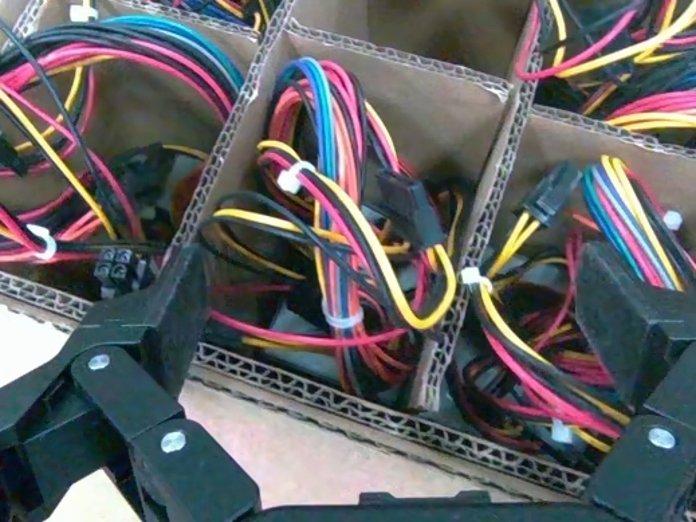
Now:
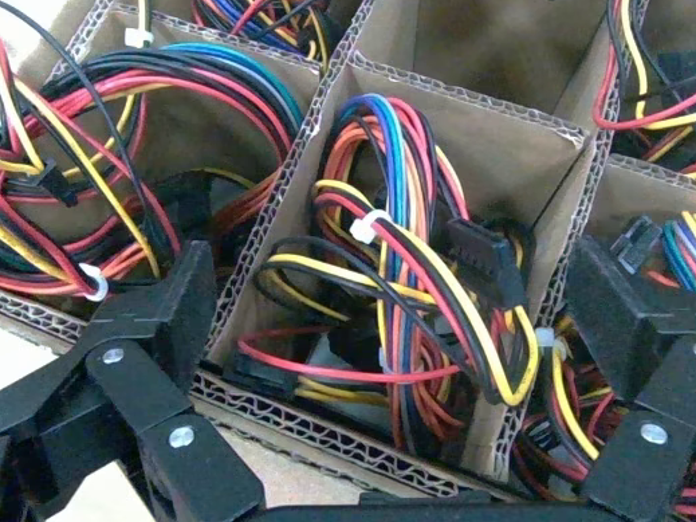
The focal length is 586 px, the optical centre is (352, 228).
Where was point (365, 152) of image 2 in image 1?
[304, 114]
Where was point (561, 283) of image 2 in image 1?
[488, 230]
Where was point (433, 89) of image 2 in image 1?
[365, 51]
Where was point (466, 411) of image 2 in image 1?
[413, 355]
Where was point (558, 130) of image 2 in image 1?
[483, 85]
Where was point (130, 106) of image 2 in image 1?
[79, 80]
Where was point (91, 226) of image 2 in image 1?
[48, 197]
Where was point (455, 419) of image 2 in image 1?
[402, 363]
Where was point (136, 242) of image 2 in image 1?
[91, 210]
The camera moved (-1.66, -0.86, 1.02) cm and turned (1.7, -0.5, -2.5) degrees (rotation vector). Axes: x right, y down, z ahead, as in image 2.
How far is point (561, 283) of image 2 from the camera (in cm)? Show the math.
Same point in image 1: (488, 230)
Lens distortion: small
With the camera's turn undone = (488, 230) rotated by (-1.7, 0.5, 2.5) degrees = (493, 253)
Disparity in x = 493 - 561 = -68 px
Pixels from centre = 493 - 352 = 141 px
Depth = (focal length * move right - pixels from centre * move ahead) / disparity = (586 * (-1.66) - 141 * 1.02) / (-68) = (-972.76 - 143.82) / (-68) = -1116.58 / (-68) = 16.4 cm
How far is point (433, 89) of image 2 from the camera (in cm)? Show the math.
Same point in image 1: (365, 51)
Lens distortion: small
With the camera's turn undone = (365, 51) rotated by (-1.7, 0.5, 2.5) degrees = (377, 71)
Disparity in x = 377 - 433 = -56 px
Pixels from centre = 377 - 352 = 25 px
Depth = (focal length * move right - pixels from centre * move ahead) / disparity = (586 * (-1.66) - 25 * 1.02) / (-56) = (-972.76 - 25.5) / (-56) = -998.26 / (-56) = 17.8 cm
